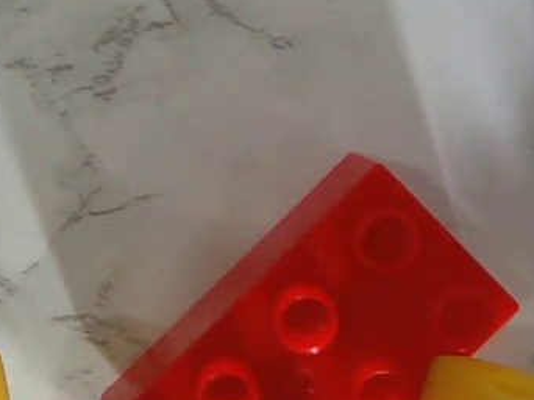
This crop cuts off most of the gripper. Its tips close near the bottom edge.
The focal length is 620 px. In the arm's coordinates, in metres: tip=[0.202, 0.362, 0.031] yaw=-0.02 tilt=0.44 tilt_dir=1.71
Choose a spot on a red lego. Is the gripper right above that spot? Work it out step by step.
Red lego: at (309, 346)
Where the gripper would land: (217, 386)
Offset right in the image ≈ 0.014 m
Offset up in the image ≈ 0.006 m
Image right, in the arm's axes = (cos(yaw), sin(yaw)) = (cos(-0.02), sin(-0.02)) = (1.000, -0.020)
Image up, in the arm's axes = (-sin(yaw), cos(yaw)) = (0.020, 1.000)
Move = offset right · image right + offset up · image up = 0.014 · (1.000, -0.020) + 0.006 · (0.020, 1.000) = (0.014, 0.006) m
Target = tip + move = (0.202, 0.362) + (0.014, 0.006) = (0.216, 0.368) m
Distance to move = √(0.014² + 0.006²) = 0.015 m
Lined up (within 0.02 m)? 0.015 < 0.02, so yes
